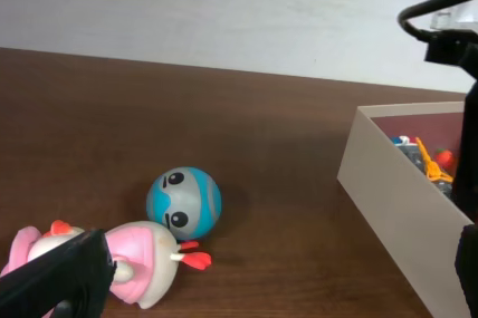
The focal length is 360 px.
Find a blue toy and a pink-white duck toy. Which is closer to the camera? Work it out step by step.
Blue toy: at (183, 202), depth ≈ 27.0 cm
Pink-white duck toy: at (144, 247), depth ≈ 23.4 cm
Compare the depths: 23.4 < 27.0
Closer to the camera: pink-white duck toy
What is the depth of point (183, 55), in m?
0.60
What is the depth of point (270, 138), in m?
0.46
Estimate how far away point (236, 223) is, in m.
0.33
